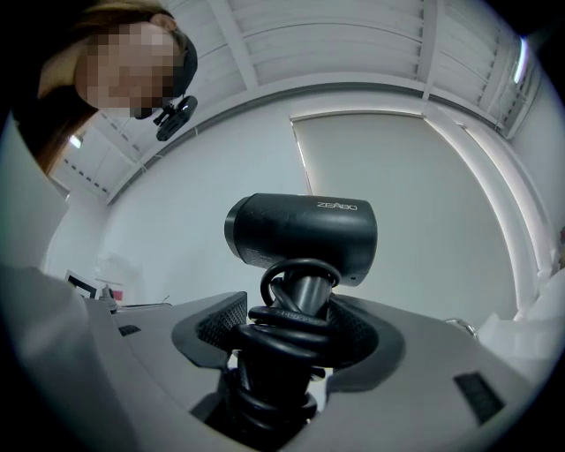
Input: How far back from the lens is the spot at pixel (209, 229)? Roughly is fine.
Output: Roughly 22 in.
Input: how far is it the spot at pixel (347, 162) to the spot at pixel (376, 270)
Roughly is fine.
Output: Somewhere around 25 in.
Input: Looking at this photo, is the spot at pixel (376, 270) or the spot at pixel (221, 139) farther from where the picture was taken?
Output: The spot at pixel (221, 139), it's more distant.
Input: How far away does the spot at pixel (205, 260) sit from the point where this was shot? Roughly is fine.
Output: Close to 20 in.
